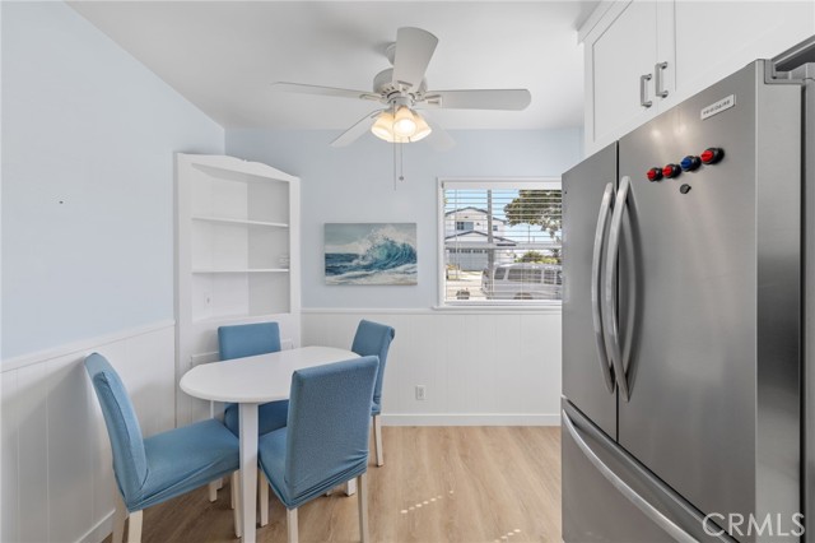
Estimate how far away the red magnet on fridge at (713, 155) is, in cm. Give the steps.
Edges: (699, 156), (724, 156)
Physical span ≈ 5.0 cm
Apparent span = 724 - 699 = 25 px
Focal length ≈ 360 px
Distance from the camera = focal length × physical span / apparent span = 360 × 5.0 / 25 = 72.0 cm
